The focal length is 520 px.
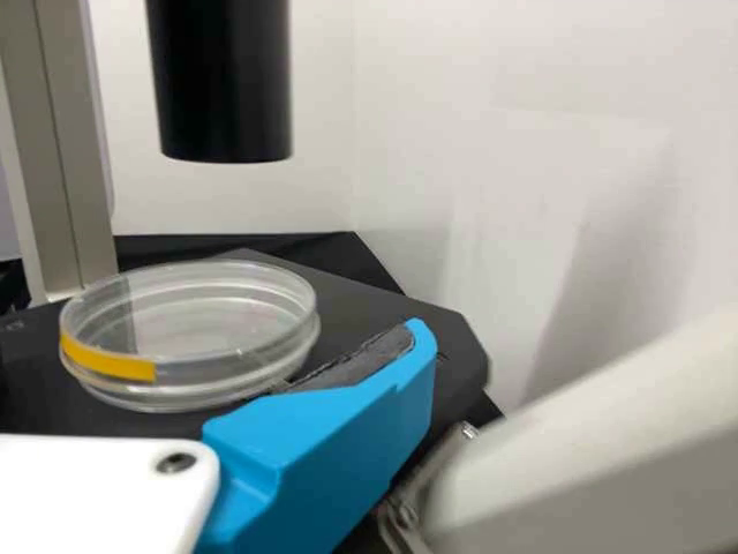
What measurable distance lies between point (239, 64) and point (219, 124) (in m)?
0.020

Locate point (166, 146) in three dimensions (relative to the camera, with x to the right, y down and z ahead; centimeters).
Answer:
(-7.1, -4.5, 18.2)

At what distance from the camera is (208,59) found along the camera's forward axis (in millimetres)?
167

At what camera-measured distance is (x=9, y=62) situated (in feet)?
0.826

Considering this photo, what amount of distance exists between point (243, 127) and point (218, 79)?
0.017 meters

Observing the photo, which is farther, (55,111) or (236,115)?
(55,111)

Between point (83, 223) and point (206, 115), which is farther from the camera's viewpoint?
point (83, 223)

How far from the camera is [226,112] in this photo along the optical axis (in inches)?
6.83

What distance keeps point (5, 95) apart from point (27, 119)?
0.014 m

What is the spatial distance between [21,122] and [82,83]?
1.50 inches

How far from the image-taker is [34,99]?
264 mm

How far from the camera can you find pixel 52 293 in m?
0.293

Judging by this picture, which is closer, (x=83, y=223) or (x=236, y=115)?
(x=236, y=115)

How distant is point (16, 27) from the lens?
250 mm

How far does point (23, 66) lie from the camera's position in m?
0.257

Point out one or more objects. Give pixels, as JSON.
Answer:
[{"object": "dish", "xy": [189, 313]}]

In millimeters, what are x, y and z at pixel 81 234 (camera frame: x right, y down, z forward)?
(-164, -23, 299)

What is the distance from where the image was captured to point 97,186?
0.300 metres
